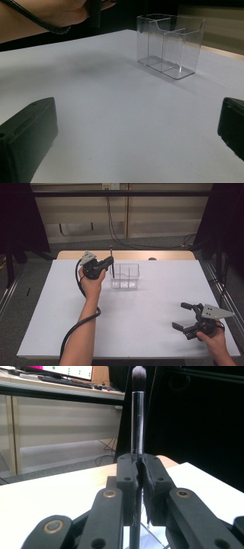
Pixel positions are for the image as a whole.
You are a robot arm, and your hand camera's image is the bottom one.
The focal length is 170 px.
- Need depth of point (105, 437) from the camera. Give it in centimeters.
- ~186.9 cm.
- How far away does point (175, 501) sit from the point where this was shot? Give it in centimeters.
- ~6.6 cm.
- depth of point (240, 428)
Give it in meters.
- ~1.021 m.
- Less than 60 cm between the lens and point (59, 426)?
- No.
